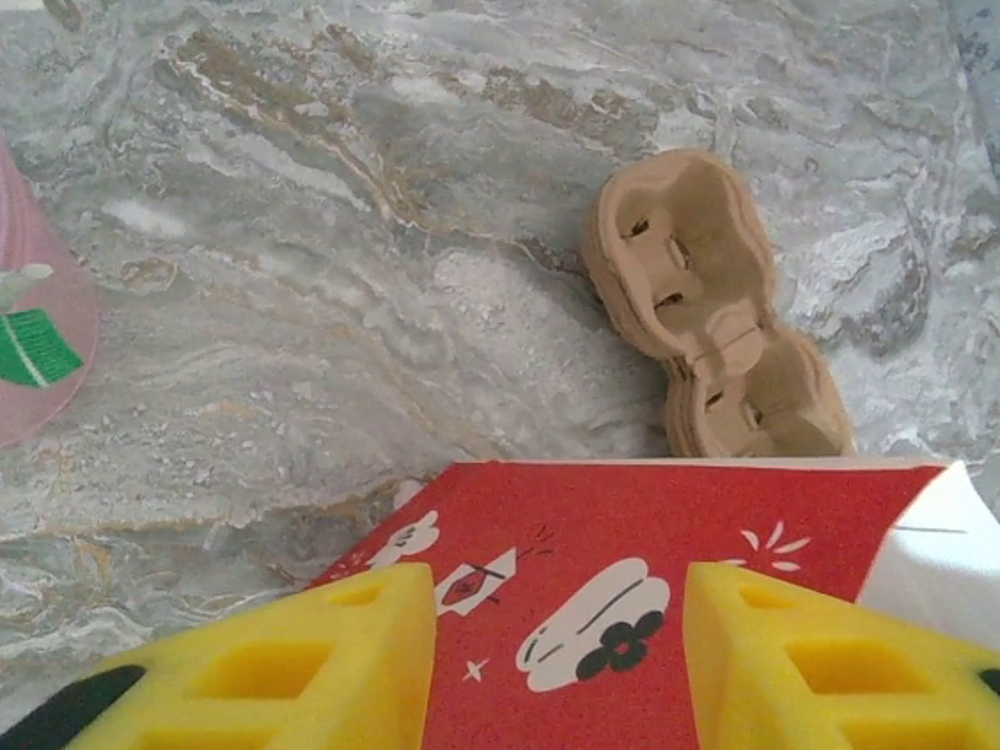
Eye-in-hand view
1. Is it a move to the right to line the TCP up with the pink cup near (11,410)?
no
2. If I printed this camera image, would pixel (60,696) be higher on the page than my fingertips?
No.
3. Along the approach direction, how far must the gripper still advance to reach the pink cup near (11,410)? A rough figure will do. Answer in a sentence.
Projected onto the approach axis, the distance from the fingertips to the pink cup near (11,410) comes to 15 centimetres.
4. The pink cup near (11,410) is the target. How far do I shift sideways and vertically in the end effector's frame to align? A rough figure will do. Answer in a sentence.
The alignment correction needed for the pink cup near (11,410) in the gripper's frame is 21 centimetres left and 6 centimetres down.
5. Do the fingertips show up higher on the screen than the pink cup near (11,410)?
No.
